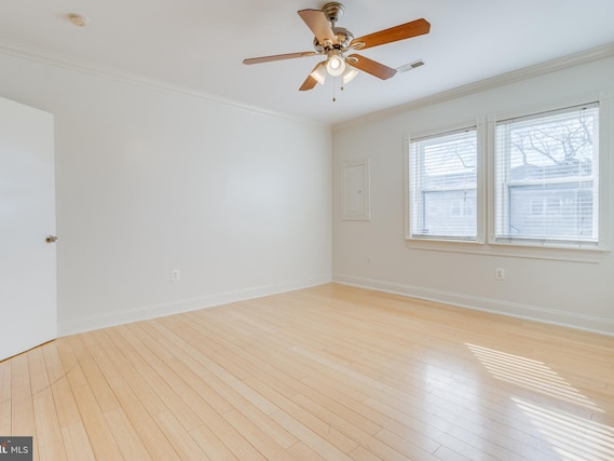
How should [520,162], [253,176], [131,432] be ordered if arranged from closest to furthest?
[131,432]
[520,162]
[253,176]

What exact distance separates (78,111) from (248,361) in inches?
109

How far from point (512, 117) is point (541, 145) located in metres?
0.41

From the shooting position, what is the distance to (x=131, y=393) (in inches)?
78.3

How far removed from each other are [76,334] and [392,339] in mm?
2921

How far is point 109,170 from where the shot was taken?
3165mm

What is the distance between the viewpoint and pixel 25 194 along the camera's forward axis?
8.40 feet

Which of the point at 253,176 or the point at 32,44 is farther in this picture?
the point at 253,176

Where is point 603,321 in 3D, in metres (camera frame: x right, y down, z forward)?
(2.68, 0.82, 2.92)

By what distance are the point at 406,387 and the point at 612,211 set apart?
247cm

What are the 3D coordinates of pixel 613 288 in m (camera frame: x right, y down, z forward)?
(2.72, 0.52, 2.87)

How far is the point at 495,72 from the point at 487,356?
9.14 feet

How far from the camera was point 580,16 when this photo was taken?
2.38 metres

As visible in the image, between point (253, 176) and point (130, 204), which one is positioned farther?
point (253, 176)

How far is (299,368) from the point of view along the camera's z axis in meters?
2.33

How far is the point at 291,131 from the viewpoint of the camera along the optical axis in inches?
188

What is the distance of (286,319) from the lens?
3.46 m

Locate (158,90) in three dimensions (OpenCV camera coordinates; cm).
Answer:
(-162, -152, 344)

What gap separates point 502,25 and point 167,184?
11.2 ft

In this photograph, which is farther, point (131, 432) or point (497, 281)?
point (497, 281)

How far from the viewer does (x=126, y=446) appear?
5.01ft

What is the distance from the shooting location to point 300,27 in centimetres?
243

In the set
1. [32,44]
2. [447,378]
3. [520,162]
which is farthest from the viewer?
[520,162]
